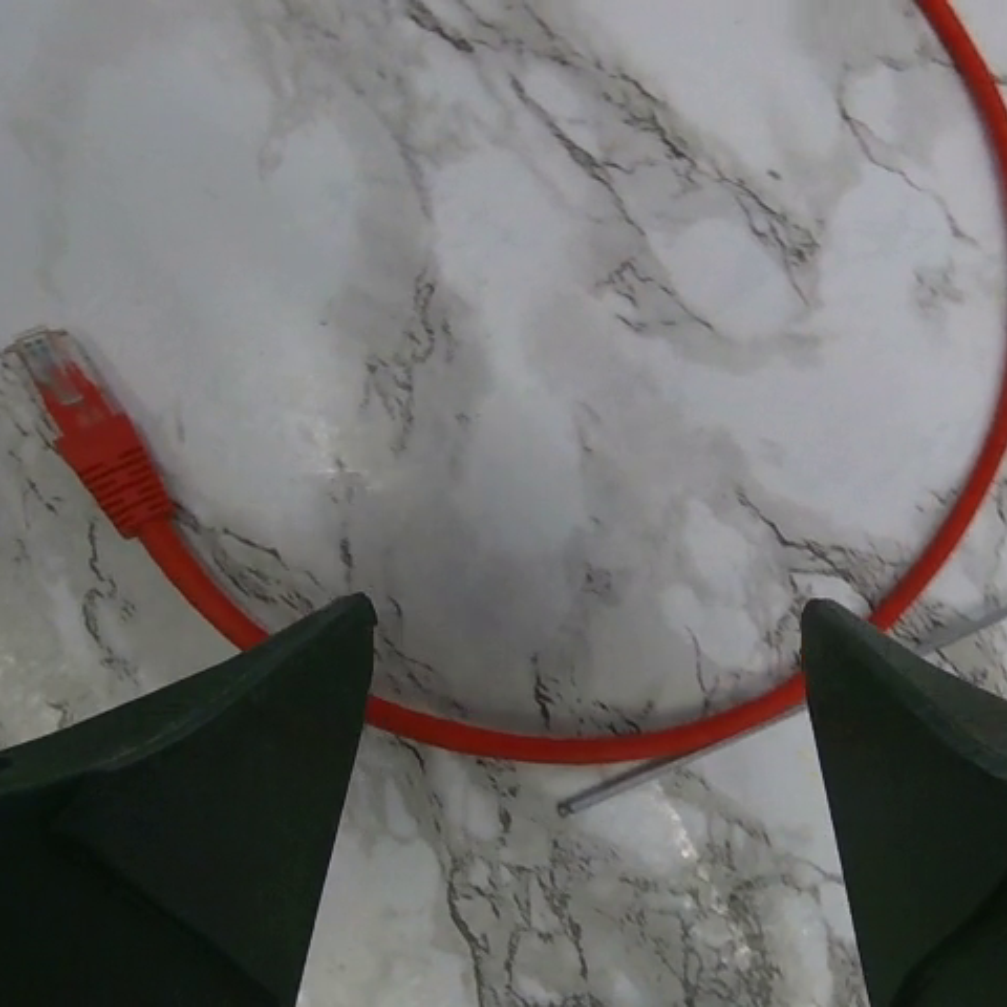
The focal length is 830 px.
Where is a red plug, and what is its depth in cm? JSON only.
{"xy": [101, 445], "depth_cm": 16.0}
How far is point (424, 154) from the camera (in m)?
0.188
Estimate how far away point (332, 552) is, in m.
0.180
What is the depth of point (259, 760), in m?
0.101
